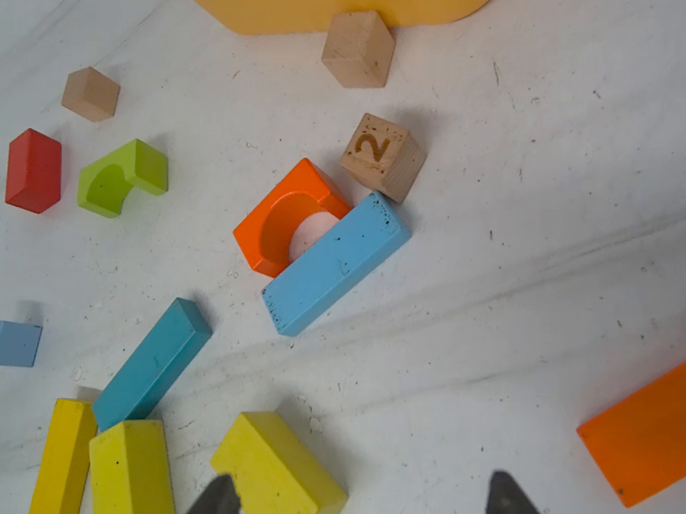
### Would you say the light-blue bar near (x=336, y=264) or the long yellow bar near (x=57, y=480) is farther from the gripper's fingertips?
the long yellow bar

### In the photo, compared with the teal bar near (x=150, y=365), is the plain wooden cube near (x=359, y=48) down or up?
up

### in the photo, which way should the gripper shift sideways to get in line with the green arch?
left

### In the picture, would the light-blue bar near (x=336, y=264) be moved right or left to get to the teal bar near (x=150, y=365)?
left

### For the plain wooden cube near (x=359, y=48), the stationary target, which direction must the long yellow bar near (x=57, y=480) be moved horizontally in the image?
right

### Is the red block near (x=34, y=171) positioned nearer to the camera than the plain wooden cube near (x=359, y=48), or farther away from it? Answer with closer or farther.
farther

